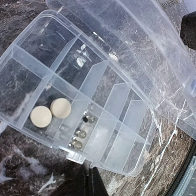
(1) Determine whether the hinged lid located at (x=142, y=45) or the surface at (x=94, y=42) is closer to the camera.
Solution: The surface at (x=94, y=42).
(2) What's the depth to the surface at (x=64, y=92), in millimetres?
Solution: 86mm.
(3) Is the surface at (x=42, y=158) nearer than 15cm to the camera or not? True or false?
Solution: True.
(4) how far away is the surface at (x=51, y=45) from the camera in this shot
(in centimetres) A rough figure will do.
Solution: 8cm.
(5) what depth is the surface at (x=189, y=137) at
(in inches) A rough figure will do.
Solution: 10in.
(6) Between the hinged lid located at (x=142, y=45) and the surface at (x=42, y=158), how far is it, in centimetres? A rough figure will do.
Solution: 15cm.
